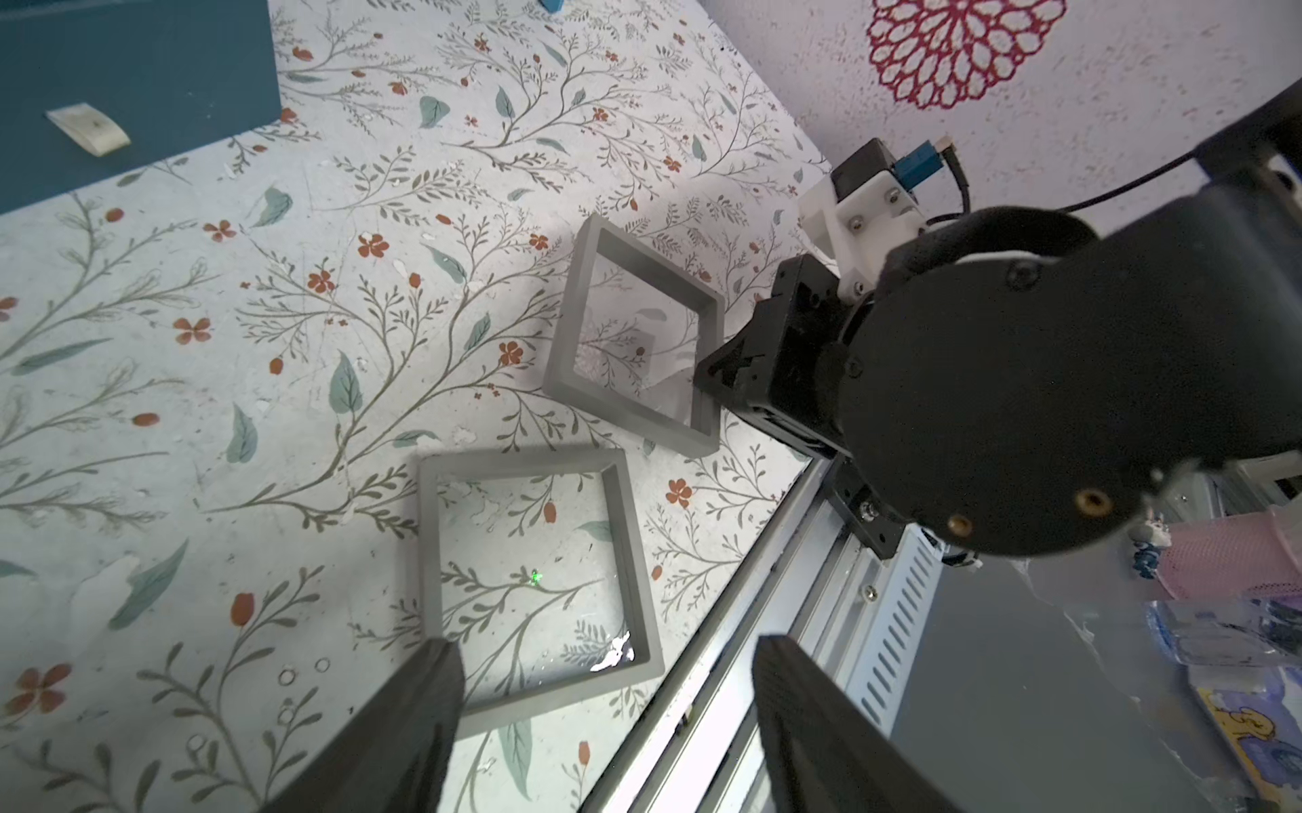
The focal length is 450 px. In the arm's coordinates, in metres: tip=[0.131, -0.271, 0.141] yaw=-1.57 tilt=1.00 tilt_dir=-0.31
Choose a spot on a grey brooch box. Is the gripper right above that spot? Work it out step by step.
Grey brooch box: at (499, 713)
Spot straight below the gripper: (487, 648)
Error right in the picture ≈ 0.005 m
Error up in the picture ≈ -0.022 m
Picture right, in the arm's axes = (cos(yaw), sin(yaw)) = (cos(-1.57), sin(-1.57)) = (0.001, -1.000)
Picture up, in the arm's axes = (-sin(yaw), cos(yaw)) = (1.000, 0.001)
Move = error right × picture right + error up × picture up = 0.005 × (0.001, -1.000) + (-0.022) × (1.000, 0.001) = (-0.022, -0.005) m
Target = tip + move = (0.131, -0.271) + (-0.022, -0.005) = (0.109, -0.276) m
Length of the move = √((-0.022)² + (-0.005)²) = 0.023 m
Lined up (within 0.02 m)? 0.023 ≥ 0.02, so no
